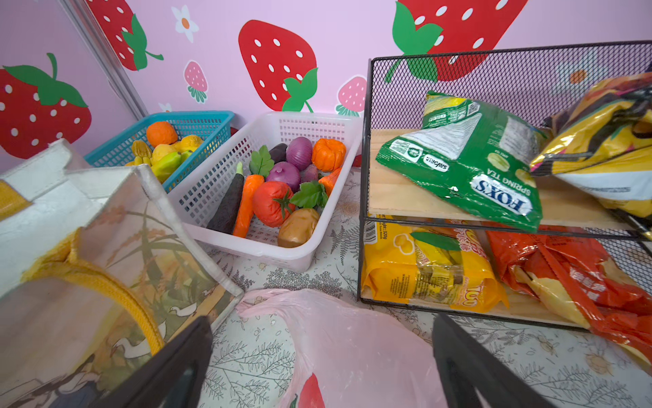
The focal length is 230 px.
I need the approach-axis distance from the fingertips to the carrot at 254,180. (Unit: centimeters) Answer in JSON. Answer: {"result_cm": 34.0}
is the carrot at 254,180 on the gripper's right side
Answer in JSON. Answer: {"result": false}
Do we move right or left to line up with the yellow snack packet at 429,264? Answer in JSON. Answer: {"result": "right"}
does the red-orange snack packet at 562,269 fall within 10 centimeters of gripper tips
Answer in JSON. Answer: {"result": false}
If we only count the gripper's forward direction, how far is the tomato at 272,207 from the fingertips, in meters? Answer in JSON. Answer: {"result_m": 0.271}
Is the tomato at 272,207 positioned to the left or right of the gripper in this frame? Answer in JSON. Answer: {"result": "left"}
